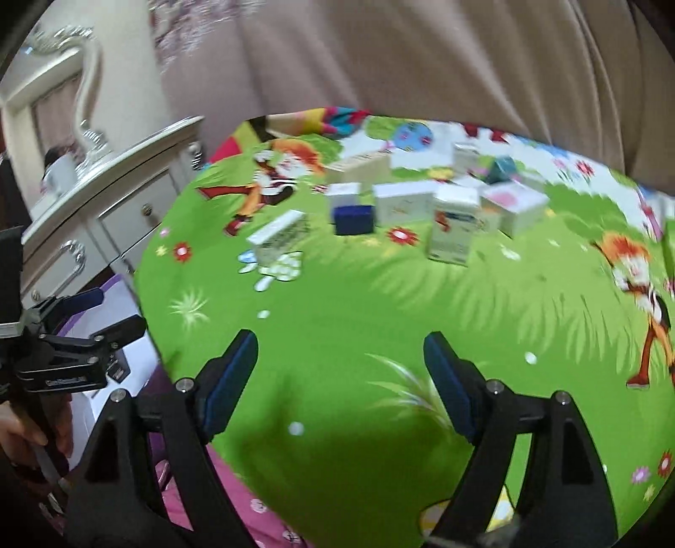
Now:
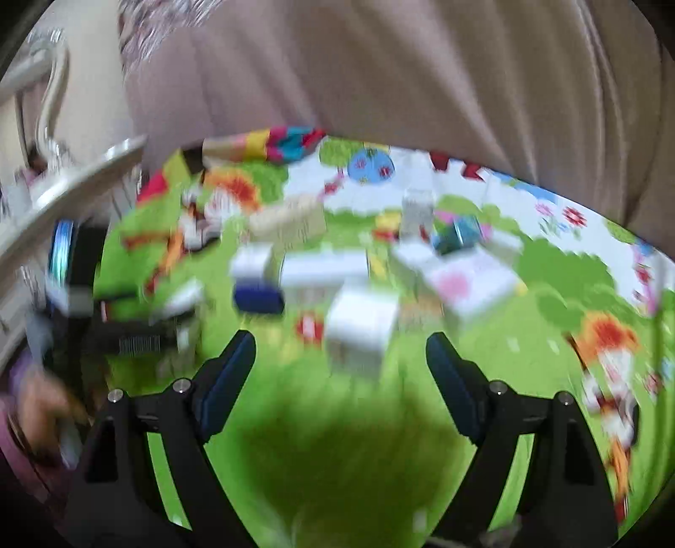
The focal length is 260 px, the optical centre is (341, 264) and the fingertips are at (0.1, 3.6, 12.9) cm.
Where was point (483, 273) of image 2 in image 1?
[524, 194]
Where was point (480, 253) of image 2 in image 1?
[518, 184]
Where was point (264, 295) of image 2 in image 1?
[361, 213]
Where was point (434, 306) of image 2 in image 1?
[494, 210]
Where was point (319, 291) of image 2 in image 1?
[406, 207]
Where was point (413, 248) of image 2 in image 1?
[467, 180]
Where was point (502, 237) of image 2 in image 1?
[531, 176]
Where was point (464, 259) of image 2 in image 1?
[507, 186]
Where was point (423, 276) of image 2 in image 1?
[481, 194]
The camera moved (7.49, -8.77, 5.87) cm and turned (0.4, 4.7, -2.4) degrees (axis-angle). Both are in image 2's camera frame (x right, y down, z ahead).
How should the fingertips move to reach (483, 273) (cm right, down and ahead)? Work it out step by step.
Match in image 1: (524, 194)
Lens distortion: too large to triangulate
Depth ≈ 22.4 cm
Right of the camera ≈ 13.7 cm
Down from the camera ≈ 0.9 cm
From the fingertips = (right, down, depth) - fingertips = (13.7, 0.9, 22.4) - (0.1, 3.6, 12.9) = (13.6, -2.7, 9.5) cm
Between the fingers? no
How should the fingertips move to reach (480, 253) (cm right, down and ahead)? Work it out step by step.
Match in image 1: (518, 184)
Lens distortion: too large to triangulate
Depth ≈ 24.7 cm
Right of the camera ≈ 14.7 cm
Down from the camera ≈ -1.1 cm
From the fingertips = (right, down, depth) - fingertips = (14.7, -1.1, 24.7) - (0.1, 3.6, 12.9) = (14.6, -4.7, 11.8) cm
Between the fingers? no
